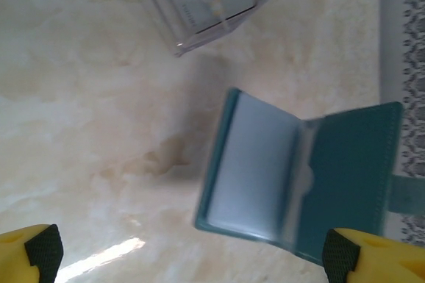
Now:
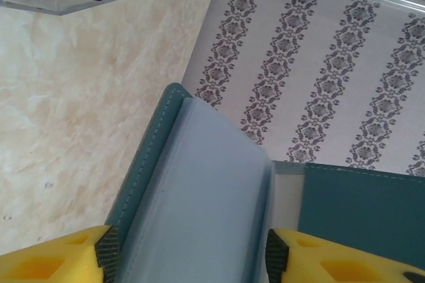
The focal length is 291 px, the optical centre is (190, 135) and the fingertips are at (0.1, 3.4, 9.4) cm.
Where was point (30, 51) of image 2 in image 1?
[223, 75]
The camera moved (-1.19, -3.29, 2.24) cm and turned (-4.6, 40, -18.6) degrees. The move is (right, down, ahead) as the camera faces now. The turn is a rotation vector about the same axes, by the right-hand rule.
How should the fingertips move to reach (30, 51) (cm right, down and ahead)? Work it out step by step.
Same point in image 1: (223, 75)
Lens distortion: small
Without the rotation = (223, 75) rotated by (4.6, -40, 18.6) degrees = (28, 16)
Disparity in y = 16 - 51 = -35 px
Pixels from centre = 16 - 135 = -119 px
Depth = (focal length * move down - pixels from centre * move ahead) / disparity = (291 * (-3.29) - (-119) * 2.24) / (-35) = (-957.39 - (-266.56)) / (-35) = -690.83 / (-35) = 19.7 cm
Right of the camera ≈ -11.0 cm
Down from the camera ≈ -5.8 cm
Offset = (right, down, depth) - fingertips = (-11.0, -5.8, 19.7) - (0.1, 3.4, 9.4) = (-11.1, -9.2, 10.3) cm
If I closed now, would that point be between the fingertips? no
